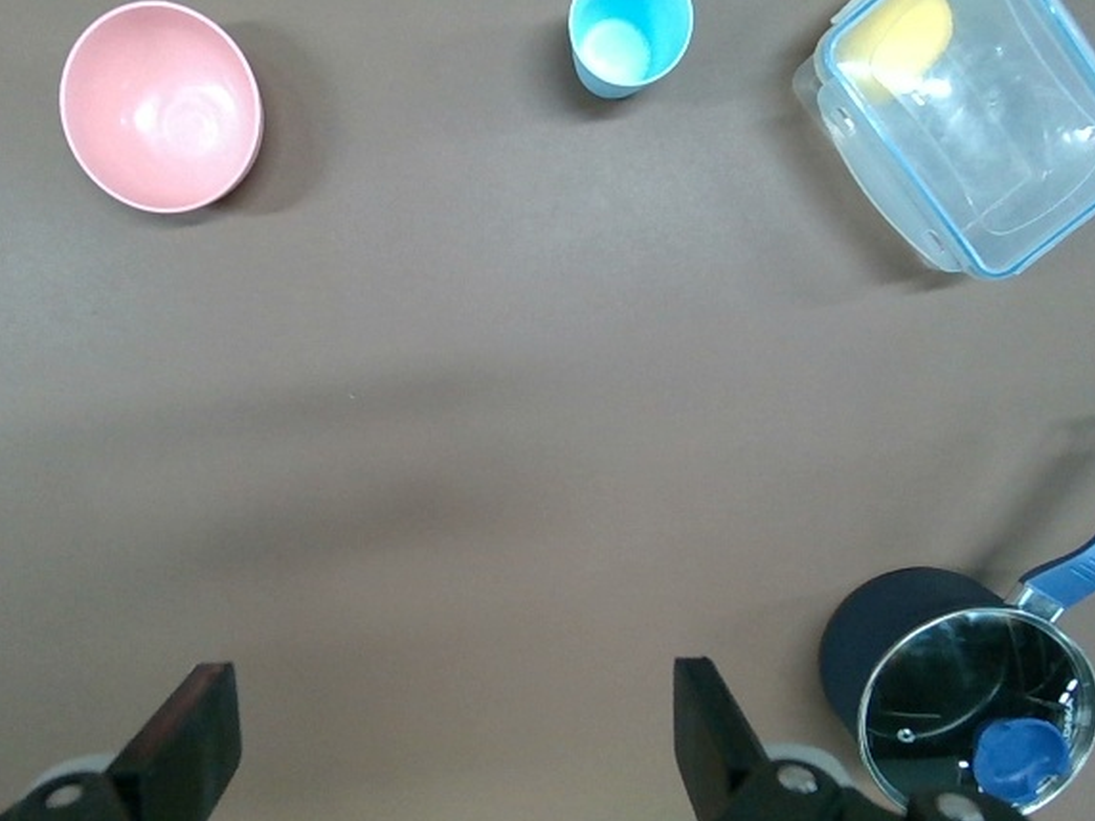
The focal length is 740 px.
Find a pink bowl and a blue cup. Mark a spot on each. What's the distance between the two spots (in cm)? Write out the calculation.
Pink bowl: pixel (161, 98), depth ≈ 52.3 cm
Blue cup: pixel (632, 14), depth ≈ 50.6 cm
Offset in the image plane ≈ 33.6 cm
Depth offset = 52.3 - 50.6 = 1.7 cm
Distance = √(offset in the image plane² + depth offset²) = √(33.6² + 1.7²) = 33.6 cm
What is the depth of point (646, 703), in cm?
61.7
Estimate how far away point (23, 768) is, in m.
0.635
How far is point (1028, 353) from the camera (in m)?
0.562
